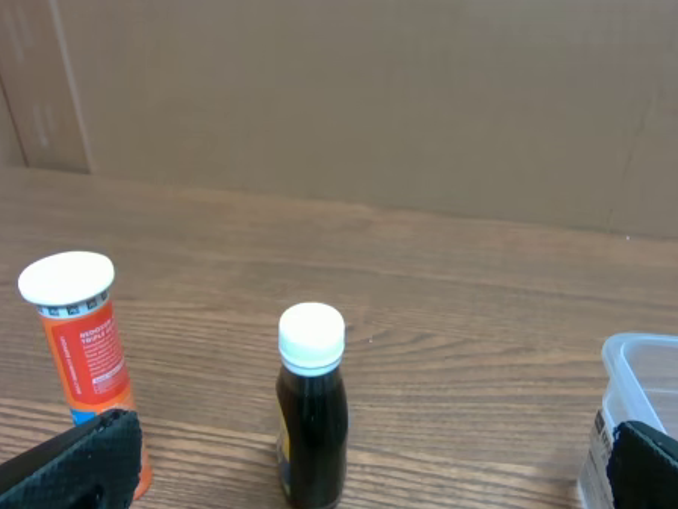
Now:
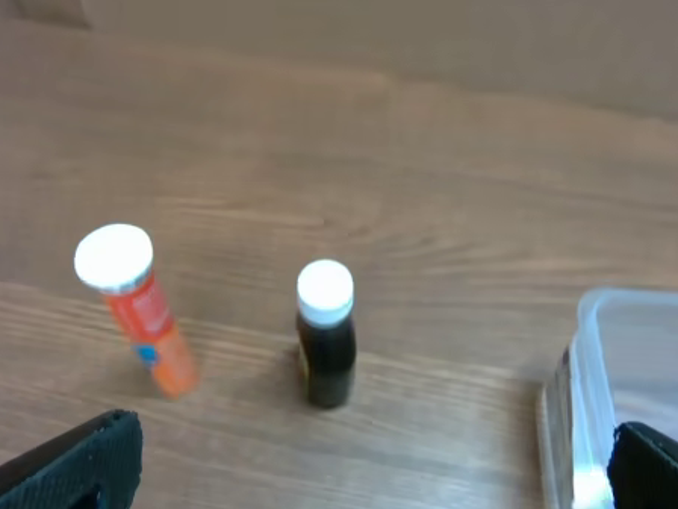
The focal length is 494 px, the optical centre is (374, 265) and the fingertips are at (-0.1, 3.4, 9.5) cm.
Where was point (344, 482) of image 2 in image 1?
out of view
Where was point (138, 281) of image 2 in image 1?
[92, 302]
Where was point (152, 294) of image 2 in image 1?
[106, 329]
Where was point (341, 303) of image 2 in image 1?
[330, 347]
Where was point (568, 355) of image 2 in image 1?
[602, 416]
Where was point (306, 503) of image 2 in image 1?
out of view
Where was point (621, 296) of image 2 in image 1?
[646, 339]
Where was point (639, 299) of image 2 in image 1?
[666, 343]
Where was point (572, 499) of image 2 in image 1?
out of view
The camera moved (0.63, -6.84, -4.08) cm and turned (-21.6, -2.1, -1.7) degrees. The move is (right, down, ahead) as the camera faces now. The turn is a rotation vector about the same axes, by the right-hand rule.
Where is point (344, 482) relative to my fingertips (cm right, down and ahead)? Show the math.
Same point in image 1: out of view, so can't triangulate
Estimated depth ≈ 30.0 cm
Right of the camera = (x - centre x) * depth / focal length = (344 - 374) * 30.0 / 494 = -1.8 cm
Down from the camera = (y - centre y) * depth / focal length = (482 - 265) * 30.0 / 494 = 13.2 cm
From the fingertips = (right, down, depth) - fingertips = (-1.8, 13.2, 30.0) - (-0.1, 3.4, 9.5) = (-1.7, 9.8, 20.5) cm
Between the fingers? no
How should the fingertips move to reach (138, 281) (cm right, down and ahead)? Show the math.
Same point in image 1: (92, 302)
Lens distortion: small
With the camera's turn undone = (92, 302) rotated by (21.6, 2.1, 1.7) degrees = (105, 104)
Shift in y = 104 - 281 = -177 px
Pixels from centre = 104 - 265 = -161 px
Depth = (focal length * move down - pixels from centre * move ahead) / shift = (494 * (-6.84) - (-161) * (-4.08)) / (-177) = (-3378.96 - 656.88) / (-177) = -4035.84 / (-177) = 22.8 cm
Right of the camera = (x - centre x) * depth / focal length = (138 - 374) * 22.8 / 494 = -10.9 cm
Down from the camera = (y - centre y) * depth / focal length = (281 - 265) * 22.8 / 494 = 0.7 cm
From the fingertips = (right, down, depth) - fingertips = (-10.9, 0.7, 22.8) - (-0.1, 3.4, 9.5) = (-10.8, -2.7, 13.3) cm
Between the fingers? no
